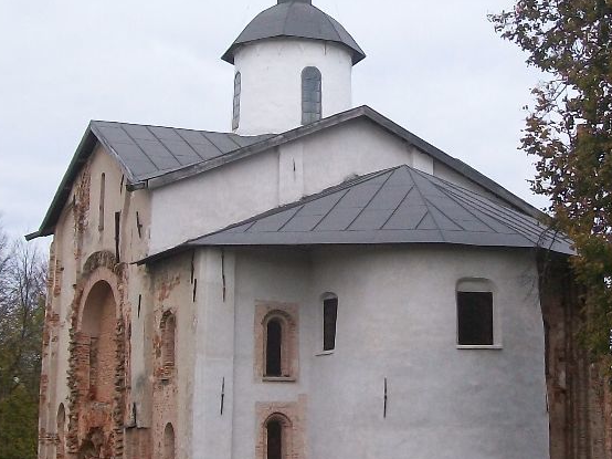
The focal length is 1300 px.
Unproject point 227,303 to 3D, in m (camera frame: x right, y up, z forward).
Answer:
(-1.43, -1.35, 23.73)

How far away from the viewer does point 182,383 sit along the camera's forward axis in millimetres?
24272

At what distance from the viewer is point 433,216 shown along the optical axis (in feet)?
74.1

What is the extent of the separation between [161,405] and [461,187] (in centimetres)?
741

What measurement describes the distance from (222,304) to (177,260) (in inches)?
72.1

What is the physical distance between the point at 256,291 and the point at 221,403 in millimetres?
2160

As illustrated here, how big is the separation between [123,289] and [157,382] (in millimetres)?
3004

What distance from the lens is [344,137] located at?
2709 cm

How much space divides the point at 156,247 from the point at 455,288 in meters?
6.69

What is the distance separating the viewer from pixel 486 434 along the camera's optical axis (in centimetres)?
2154

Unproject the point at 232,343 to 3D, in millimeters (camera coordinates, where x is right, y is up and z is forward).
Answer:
(-1326, -2059, 23599)

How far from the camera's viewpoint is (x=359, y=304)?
22705 millimetres

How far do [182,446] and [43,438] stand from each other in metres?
10.00

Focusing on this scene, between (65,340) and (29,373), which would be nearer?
(65,340)

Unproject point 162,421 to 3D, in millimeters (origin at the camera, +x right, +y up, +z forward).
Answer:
(-2721, -3662, 24868)

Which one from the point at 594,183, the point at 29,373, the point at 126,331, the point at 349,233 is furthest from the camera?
the point at 29,373

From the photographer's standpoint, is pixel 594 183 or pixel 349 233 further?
pixel 349 233

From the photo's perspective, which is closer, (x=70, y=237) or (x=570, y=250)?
(x=570, y=250)

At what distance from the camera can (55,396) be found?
1266 inches

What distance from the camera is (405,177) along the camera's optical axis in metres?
24.7

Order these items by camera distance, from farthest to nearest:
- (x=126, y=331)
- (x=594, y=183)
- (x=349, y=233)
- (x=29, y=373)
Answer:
(x=29, y=373), (x=126, y=331), (x=349, y=233), (x=594, y=183)

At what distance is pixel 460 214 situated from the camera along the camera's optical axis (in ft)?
75.1

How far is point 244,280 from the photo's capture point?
23.9 m
